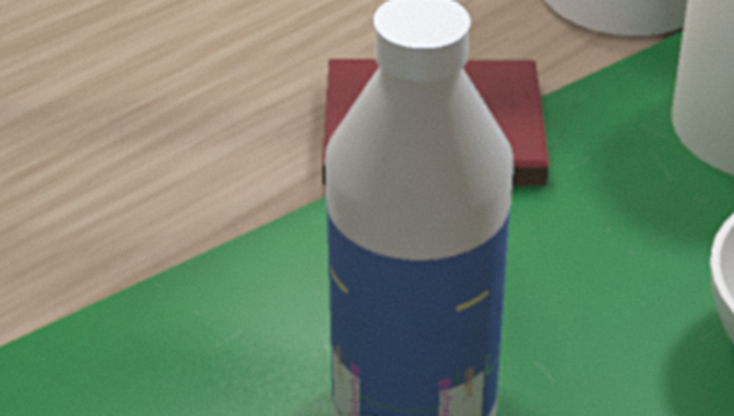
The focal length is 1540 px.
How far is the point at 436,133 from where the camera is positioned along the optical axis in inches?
19.41

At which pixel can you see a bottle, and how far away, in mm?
[418,235], 504 mm

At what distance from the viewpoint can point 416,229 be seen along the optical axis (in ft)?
1.648

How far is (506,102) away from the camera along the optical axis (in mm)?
732

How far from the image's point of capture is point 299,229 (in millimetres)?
687

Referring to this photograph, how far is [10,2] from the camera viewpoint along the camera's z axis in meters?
0.830
